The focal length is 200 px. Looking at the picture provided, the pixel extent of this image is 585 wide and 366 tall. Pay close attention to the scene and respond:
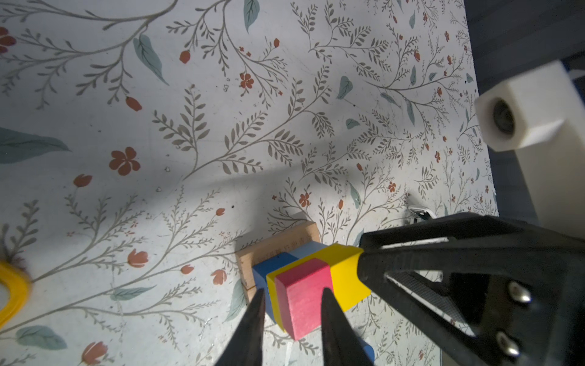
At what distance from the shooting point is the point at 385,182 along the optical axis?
266 mm

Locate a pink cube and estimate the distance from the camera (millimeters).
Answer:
(302,294), 112 millimeters

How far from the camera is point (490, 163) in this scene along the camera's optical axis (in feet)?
1.55

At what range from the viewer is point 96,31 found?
0.430 ft

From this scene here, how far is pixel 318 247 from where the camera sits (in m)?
0.17

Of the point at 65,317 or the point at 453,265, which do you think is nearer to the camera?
the point at 453,265

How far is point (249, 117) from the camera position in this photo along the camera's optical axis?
0.588ft

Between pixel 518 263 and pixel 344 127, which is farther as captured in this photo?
pixel 344 127

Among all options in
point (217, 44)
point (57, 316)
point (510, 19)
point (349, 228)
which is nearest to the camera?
point (57, 316)

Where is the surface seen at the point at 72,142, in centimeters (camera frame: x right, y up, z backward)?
(-13.3, 2.3, -12.3)

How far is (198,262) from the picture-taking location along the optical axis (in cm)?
15.5

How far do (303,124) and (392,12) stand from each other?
0.751 ft

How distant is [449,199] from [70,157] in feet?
1.51

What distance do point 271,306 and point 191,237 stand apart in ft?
0.24

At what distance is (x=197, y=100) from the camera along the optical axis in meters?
0.16

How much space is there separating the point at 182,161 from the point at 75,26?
0.10 meters

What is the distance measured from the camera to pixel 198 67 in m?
0.16

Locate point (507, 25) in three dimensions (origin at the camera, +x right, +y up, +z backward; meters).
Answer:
(0.427, 0.293, -0.408)
